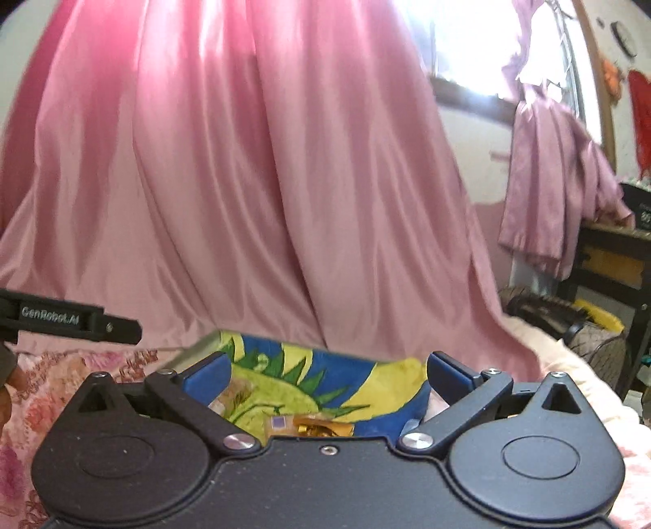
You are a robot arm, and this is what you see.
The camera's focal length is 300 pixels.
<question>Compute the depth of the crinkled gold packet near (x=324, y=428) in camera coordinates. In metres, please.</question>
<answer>around 0.300 m</answer>
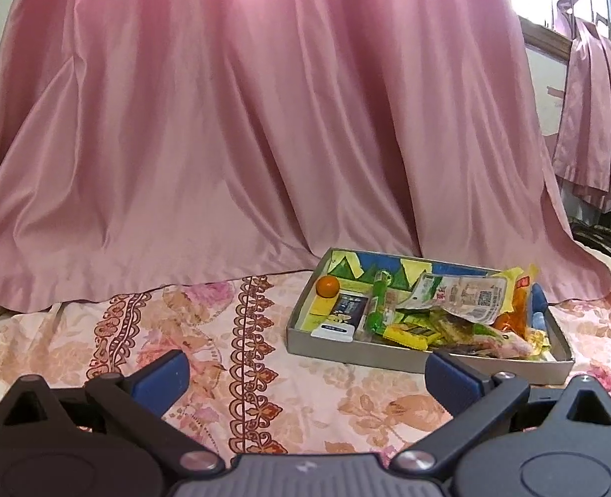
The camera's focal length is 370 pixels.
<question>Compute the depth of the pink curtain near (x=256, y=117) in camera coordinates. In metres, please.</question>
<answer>around 0.597 m</answer>
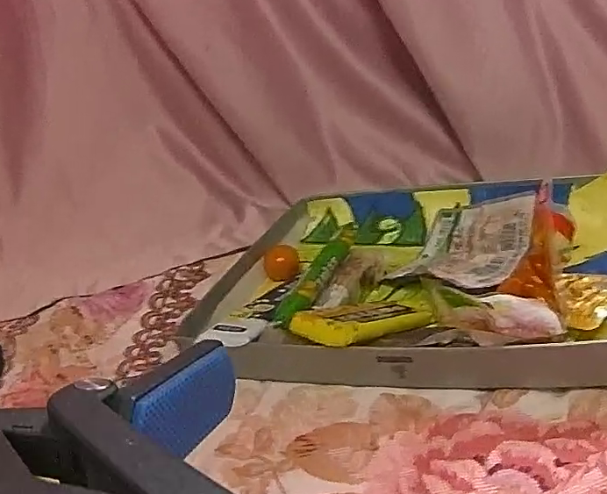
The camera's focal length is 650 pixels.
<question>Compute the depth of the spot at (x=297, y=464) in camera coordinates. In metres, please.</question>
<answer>around 0.387 m</answer>
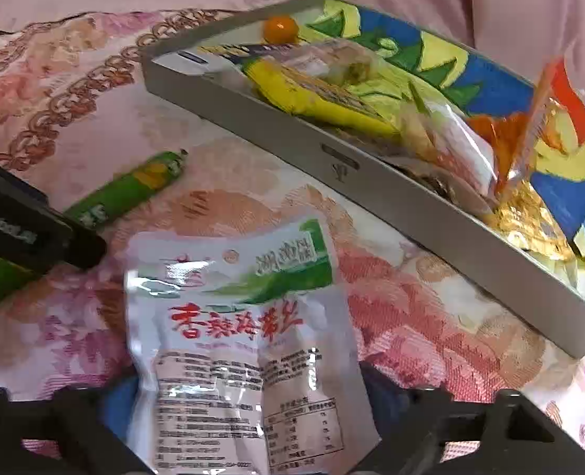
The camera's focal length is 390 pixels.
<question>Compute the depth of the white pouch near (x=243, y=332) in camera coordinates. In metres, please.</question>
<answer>around 0.158 m</answer>
